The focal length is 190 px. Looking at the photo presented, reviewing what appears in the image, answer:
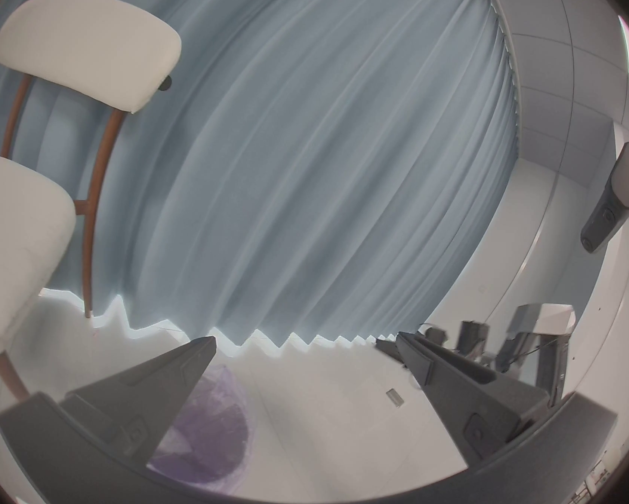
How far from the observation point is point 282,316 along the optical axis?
2.591 ft

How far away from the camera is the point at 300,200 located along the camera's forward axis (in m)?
0.56

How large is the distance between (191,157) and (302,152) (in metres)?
0.25

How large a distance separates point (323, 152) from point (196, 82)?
389 millimetres

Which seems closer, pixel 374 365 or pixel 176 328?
pixel 176 328

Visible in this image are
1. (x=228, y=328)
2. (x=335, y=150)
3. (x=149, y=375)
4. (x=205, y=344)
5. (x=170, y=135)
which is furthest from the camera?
(x=228, y=328)

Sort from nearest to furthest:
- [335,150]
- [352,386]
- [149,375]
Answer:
[149,375] → [335,150] → [352,386]

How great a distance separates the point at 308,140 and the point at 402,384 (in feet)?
4.89

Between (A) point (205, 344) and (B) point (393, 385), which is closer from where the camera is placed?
(A) point (205, 344)

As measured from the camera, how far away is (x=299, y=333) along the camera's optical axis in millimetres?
945

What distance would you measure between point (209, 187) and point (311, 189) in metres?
0.28

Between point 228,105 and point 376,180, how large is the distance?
539mm

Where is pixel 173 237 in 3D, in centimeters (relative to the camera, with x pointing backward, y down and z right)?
(-40.8, -3.3, -34.9)

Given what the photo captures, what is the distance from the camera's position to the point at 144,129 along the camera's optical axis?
264 mm

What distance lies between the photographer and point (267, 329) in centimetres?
81.5

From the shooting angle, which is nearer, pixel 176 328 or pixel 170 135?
pixel 170 135

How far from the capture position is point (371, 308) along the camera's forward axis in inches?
44.61

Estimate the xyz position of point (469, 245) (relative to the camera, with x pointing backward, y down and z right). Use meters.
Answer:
(-1.628, -0.048, 1.543)

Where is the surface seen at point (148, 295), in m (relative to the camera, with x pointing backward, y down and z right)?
(-0.432, 0.130, -0.468)

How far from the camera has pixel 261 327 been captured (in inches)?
32.31

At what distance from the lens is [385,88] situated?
474 millimetres

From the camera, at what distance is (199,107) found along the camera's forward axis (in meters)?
0.31

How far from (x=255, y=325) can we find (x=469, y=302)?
2305 millimetres
